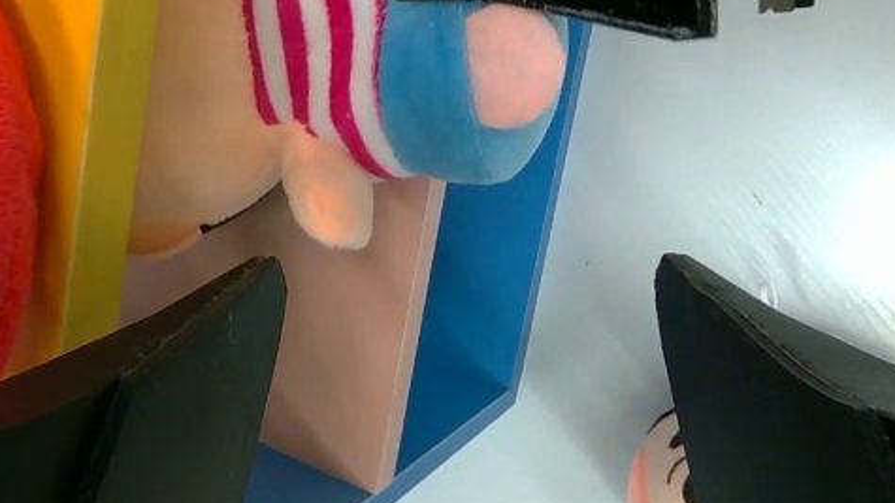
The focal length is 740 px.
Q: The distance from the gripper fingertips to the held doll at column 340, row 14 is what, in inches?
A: It's 3.0 inches.
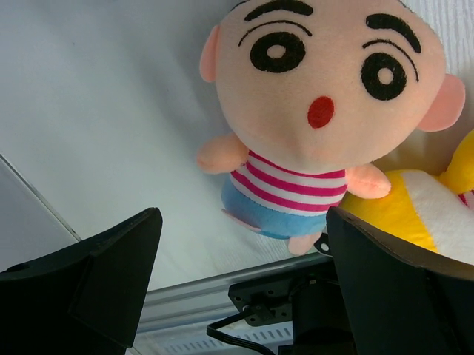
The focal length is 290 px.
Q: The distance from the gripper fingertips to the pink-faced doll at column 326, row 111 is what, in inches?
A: It's 2.5 inches.
